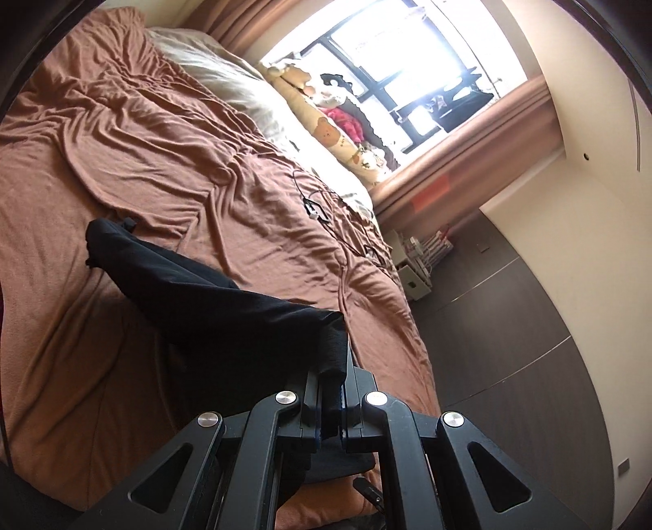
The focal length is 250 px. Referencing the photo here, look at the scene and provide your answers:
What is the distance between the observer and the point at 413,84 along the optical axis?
1.662m

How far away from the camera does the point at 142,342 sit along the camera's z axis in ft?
0.691

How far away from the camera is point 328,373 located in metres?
0.093

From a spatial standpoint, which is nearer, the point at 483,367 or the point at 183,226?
the point at 183,226

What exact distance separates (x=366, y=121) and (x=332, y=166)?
0.617 m

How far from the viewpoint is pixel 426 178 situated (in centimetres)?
143.1

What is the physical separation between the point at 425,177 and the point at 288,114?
0.929 metres

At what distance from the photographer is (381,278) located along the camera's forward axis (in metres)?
0.778

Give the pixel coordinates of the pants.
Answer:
(196, 293)

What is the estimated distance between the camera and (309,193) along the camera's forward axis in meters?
0.762

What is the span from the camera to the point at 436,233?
175.9 centimetres

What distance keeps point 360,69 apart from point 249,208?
204.6 centimetres

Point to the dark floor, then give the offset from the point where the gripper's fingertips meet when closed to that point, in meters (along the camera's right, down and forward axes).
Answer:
[509,347], offset (1.072, 0.345, 1.015)

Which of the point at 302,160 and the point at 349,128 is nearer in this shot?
the point at 302,160

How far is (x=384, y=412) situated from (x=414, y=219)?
5.856ft

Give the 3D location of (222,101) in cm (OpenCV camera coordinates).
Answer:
(-34.7, -60.2, 62.6)

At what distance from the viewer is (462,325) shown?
1433 mm

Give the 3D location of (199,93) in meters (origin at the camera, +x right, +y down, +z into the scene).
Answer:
(-0.404, -0.598, 0.554)

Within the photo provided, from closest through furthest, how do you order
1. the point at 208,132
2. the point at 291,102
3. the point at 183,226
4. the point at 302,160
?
the point at 183,226
the point at 208,132
the point at 302,160
the point at 291,102
